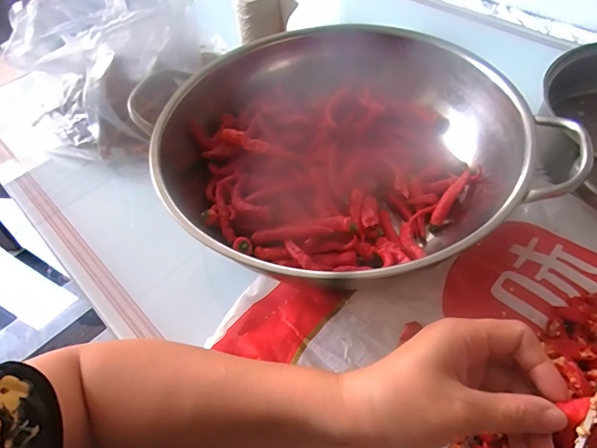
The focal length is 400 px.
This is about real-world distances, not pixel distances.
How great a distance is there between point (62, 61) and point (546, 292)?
53.6 centimetres

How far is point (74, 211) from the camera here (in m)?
0.62

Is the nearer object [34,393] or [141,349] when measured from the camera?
[34,393]

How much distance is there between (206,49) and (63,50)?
0.20 meters

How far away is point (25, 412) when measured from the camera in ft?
0.80

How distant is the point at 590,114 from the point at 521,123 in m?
0.22

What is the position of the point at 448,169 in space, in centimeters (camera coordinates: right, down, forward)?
(16.8, -6.0, 44.2)

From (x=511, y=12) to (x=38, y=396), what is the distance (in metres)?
1.65

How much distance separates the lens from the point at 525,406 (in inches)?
8.66

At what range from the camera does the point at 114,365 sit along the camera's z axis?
0.29 m

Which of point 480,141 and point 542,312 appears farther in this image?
point 480,141

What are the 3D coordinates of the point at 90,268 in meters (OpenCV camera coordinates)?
(-0.350, 0.076, 0.688)

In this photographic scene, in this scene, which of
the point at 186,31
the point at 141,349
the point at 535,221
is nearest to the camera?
the point at 141,349

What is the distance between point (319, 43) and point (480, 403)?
45.2 centimetres

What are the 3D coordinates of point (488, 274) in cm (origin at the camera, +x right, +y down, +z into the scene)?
(17.8, 4.7, 37.3)

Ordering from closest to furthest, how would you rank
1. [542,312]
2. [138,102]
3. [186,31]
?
1. [542,312]
2. [186,31]
3. [138,102]

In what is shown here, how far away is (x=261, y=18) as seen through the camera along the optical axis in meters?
0.55

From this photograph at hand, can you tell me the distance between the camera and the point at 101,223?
25.16 inches

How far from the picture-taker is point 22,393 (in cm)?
25.3

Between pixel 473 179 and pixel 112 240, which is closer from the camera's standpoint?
pixel 473 179

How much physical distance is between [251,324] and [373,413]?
0.16 metres

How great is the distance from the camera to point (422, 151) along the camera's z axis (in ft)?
1.49

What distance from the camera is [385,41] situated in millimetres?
502
